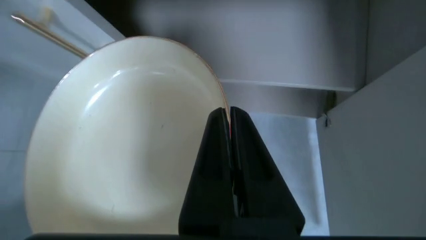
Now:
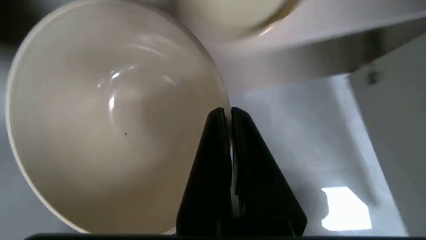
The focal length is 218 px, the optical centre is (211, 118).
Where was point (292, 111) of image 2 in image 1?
[274, 137]
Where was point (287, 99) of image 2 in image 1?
[273, 127]
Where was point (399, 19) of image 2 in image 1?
[331, 89]
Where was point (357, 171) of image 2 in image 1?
[310, 195]
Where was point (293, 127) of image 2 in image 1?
[272, 149]
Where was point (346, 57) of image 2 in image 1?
[318, 107]
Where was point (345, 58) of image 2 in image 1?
[317, 107]
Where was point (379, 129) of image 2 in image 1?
[324, 159]
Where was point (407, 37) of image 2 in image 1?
[341, 101]
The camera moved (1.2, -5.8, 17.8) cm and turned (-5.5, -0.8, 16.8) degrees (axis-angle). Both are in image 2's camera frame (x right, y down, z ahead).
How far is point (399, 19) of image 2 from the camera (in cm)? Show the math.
Match in image 1: (331, 89)
Lens distortion: small
Corrected for the turn = (331, 89) rotated by (5.5, 0.8, -16.8) degrees = (321, 32)
Parallax in x = 321 - 399 = -78 px
Pixels from centre = 321 - 211 = 110 px
Depth = (focal length · move right - pixels from centre · move ahead) / parallax = (218 · 1.2 - 110 · 17.8) / (-78) = (261.6 - 1958) / (-78) = -1696.4 / (-78) = 21.7 cm
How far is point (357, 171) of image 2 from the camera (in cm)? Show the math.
Match in image 1: (310, 195)
Lens distortion: small
Corrected for the turn = (310, 195) rotated by (5.5, 0.8, -16.8) degrees = (326, 141)
Parallax in x = 326 - 357 = -31 px
Pixels from centre = 326 - 211 = 115 px
Depth = (focal length · move right - pixels from centre · move ahead) / parallax = (218 · 1.2 - 115 · 17.8) / (-31) = (261.6 - 2047) / (-31) = -1785.4 / (-31) = 57.6 cm
